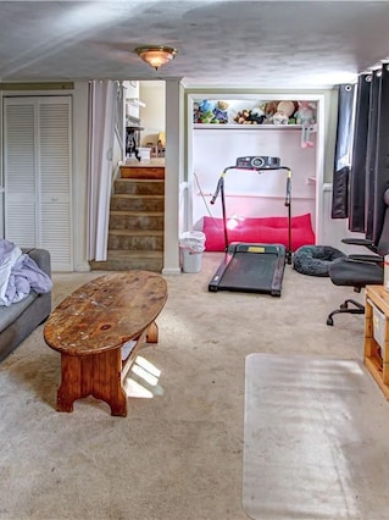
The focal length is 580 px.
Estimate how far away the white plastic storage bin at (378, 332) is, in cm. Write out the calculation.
Edges: (378, 308), (380, 352)
True size ≈ 25.7 cm
Size in pixels = √((380 − 378)² + (352 − 308)²) = 44 px
Depth = focal length × true size / size in pixels = 580 × 25.7 / 44 = 338.8 cm
